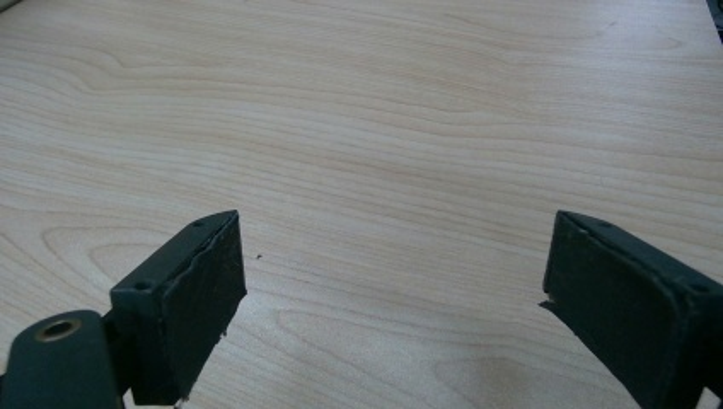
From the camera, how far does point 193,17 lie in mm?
271

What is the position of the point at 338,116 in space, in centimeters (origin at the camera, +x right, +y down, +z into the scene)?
(-1.2, -4.6, 19.7)

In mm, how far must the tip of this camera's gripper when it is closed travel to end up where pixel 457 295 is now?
44

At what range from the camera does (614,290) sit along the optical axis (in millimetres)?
74

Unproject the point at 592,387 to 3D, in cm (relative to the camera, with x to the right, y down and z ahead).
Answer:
(7.2, 5.7, 11.5)

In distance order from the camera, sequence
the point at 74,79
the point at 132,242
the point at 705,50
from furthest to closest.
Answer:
the point at 74,79 > the point at 705,50 > the point at 132,242

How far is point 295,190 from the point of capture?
0.169 metres

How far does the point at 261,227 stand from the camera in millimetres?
158

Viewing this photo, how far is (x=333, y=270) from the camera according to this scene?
14.4cm

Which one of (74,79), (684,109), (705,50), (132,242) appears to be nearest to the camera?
(132,242)

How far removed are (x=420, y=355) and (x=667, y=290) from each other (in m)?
0.078

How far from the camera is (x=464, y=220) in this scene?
154mm

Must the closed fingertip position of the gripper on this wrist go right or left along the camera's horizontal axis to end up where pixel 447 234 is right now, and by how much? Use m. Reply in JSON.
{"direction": "right", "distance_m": 0.026}

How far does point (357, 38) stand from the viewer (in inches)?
9.47

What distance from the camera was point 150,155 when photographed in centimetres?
18.8

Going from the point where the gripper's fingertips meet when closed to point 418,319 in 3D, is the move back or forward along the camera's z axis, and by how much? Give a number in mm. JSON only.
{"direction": "forward", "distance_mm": 18}

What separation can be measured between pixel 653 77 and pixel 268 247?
0.724 ft

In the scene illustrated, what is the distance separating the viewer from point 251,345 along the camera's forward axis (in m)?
0.129

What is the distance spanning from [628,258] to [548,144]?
0.388ft

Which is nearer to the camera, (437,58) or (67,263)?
(67,263)

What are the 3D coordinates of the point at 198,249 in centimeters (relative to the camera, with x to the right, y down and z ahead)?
(-3.3, 0.9, 7.4)

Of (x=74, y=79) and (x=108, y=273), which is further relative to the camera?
(x=74, y=79)

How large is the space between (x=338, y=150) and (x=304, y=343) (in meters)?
0.092

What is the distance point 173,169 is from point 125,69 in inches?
4.25

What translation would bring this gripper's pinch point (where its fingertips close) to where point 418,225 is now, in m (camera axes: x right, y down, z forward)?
(0.015, 0.002, 0.041)

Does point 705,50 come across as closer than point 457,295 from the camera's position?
No

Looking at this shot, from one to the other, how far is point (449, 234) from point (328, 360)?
67mm
